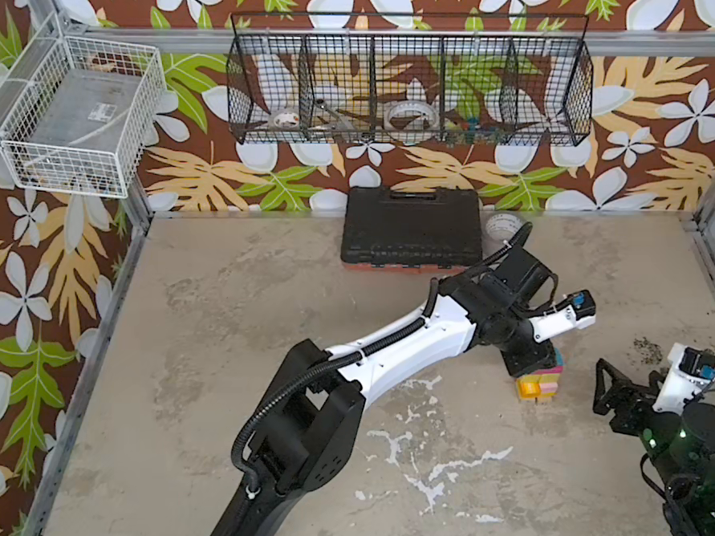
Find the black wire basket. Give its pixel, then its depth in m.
(308, 77), 0.988 m
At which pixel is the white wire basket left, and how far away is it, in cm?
(77, 113), 87.7 cm
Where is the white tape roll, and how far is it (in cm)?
(408, 115), 100.8 cm
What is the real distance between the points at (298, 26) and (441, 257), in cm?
46.5
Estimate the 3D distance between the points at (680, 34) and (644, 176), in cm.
30.7
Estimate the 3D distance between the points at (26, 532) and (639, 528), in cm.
90.0
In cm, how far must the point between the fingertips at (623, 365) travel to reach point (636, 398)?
10.8
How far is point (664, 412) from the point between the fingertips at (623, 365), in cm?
11.0
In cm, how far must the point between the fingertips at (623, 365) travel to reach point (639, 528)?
23.4
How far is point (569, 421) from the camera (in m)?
0.94
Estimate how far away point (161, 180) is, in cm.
121.2
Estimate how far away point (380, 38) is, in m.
0.92
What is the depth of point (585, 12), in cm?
92.4
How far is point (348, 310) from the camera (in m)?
1.09
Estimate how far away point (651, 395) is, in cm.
74.2
